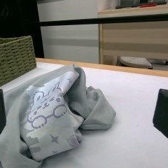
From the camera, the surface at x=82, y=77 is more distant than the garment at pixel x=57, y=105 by 6 cm.
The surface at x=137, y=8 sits 128 cm from the camera.
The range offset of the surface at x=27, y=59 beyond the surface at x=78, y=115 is 26 cm.
